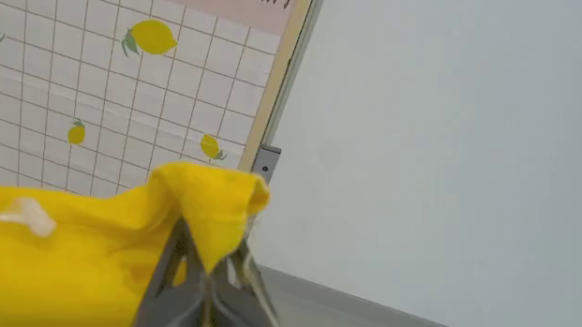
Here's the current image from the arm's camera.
Determine the distance from the point at column 277, row 160 to the point at column 544, row 276. Answer in cm. Leave out the unit.
Answer:
59.5
Can you estimate how far the point at column 341, row 114 is from the point at column 557, row 231? Answer in cm. Leave out the unit.
Answer:
48.0
How far does the camera sit from the point at column 372, row 23? Answer in cm. Leave out the unit.
Answer:
83.7
Is the point at column 341, row 114 out past 38 cm from the camera?
Answer:
yes
